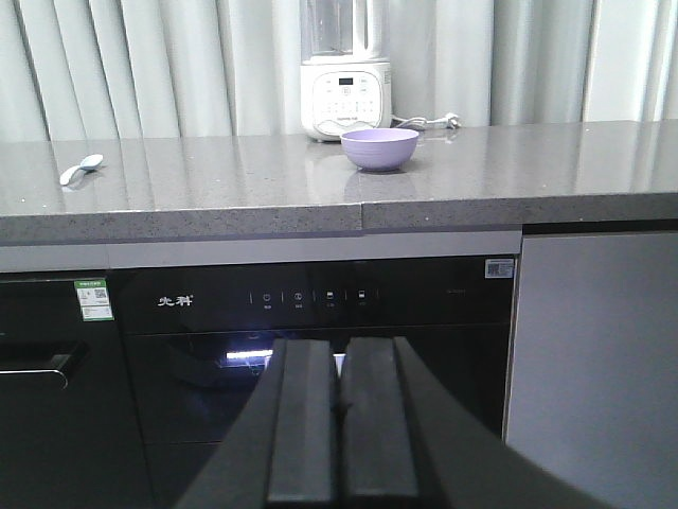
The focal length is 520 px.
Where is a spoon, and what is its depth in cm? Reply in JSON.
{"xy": [84, 165], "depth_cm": 94.9}
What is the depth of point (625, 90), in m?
1.279
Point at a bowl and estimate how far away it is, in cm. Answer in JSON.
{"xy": [380, 148], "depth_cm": 84.3}
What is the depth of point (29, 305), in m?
0.777
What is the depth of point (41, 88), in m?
1.302
